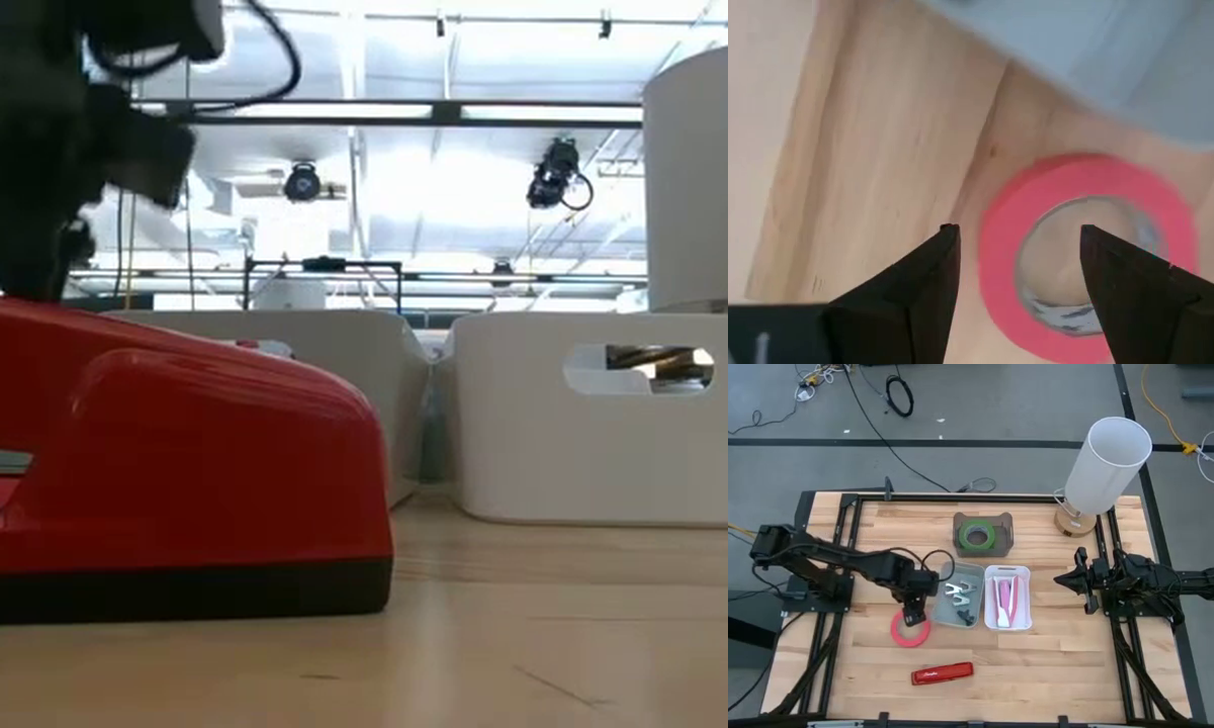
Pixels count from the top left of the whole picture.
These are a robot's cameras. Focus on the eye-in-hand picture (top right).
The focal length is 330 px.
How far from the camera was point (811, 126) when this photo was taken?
0.547 feet

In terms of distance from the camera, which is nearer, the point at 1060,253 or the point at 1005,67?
the point at 1005,67

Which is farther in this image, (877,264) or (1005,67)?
(877,264)

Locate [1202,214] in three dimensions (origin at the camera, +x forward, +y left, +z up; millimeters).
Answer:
(186, -139, -19)

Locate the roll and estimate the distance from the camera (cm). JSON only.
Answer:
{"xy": [1005, 218], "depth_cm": 15.5}

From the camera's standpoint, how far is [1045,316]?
0.581 ft

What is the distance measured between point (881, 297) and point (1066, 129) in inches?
5.43

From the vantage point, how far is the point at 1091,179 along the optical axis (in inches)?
5.99

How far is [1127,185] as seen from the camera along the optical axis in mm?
153

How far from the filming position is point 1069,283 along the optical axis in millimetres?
191

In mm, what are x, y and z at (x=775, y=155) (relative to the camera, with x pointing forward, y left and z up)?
(169, 97, 13)

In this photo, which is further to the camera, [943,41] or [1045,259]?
[1045,259]

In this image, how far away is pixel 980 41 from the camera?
160 mm

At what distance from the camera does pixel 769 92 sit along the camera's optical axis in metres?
0.163

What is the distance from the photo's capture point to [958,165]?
174 mm

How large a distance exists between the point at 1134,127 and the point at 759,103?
19.0 cm

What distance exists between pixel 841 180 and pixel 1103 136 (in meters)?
0.141

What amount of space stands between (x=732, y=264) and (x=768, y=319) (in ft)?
0.596
